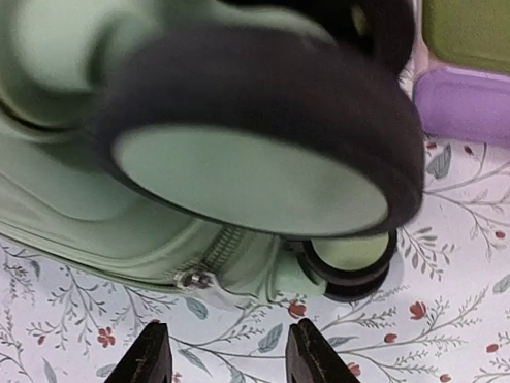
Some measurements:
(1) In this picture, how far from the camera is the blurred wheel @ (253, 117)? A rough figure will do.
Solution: 4 cm.
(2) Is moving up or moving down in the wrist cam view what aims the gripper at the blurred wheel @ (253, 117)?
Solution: Up.
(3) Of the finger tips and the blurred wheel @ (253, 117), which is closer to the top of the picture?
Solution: The blurred wheel @ (253, 117).
